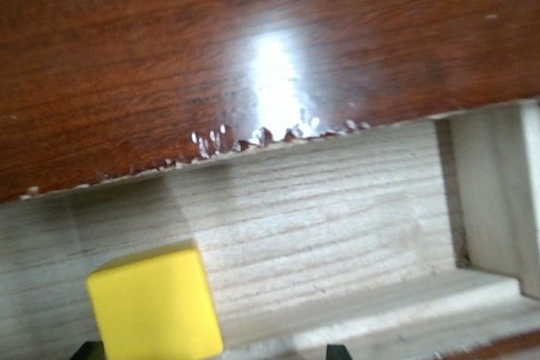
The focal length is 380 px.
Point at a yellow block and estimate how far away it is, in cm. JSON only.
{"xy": [151, 297], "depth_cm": 15.8}
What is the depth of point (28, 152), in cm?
11.7
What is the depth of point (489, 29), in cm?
13.5
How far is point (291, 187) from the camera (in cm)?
21.6
